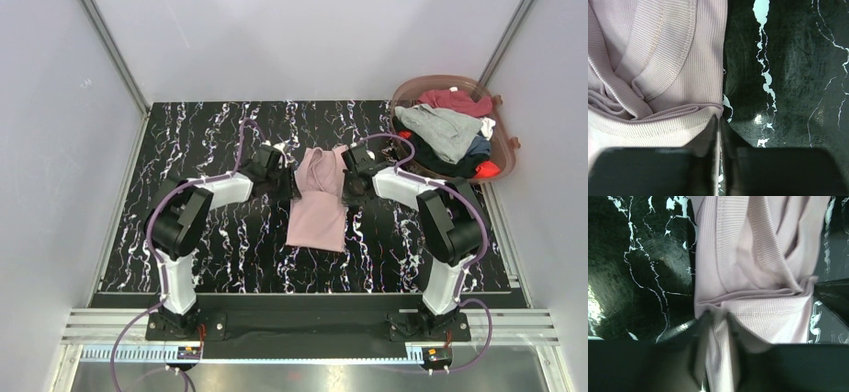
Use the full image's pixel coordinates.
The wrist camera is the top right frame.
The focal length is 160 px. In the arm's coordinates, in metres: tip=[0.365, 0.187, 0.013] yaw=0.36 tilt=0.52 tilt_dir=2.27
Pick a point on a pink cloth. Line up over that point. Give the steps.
Pink cloth: pixel (649, 53)
Going straight down, the gripper lands at: (718, 119)
Error right in the image ≈ -0.054 m
Error up in the image ≈ 0.061 m
Image right, in the arm's axes = (cos(yaw), sin(yaw)) = (cos(0.36), sin(0.36)) = (0.936, 0.352)
Image up, in the arm's axes = (-sin(yaw), cos(yaw)) = (-0.352, 0.936)
Move = error right × image right + error up × image up = -0.054 × (0.936, 0.352) + 0.061 × (-0.352, 0.936) = (-0.072, 0.038) m
Goal = tip + move = (0.365, 0.187) + (-0.072, 0.038) = (0.293, 0.225) m
Length of the move = √((-0.072)² + 0.038²) = 0.081 m
Lined up before moving (within 0.02 m)? 0.081 ≥ 0.02, so no
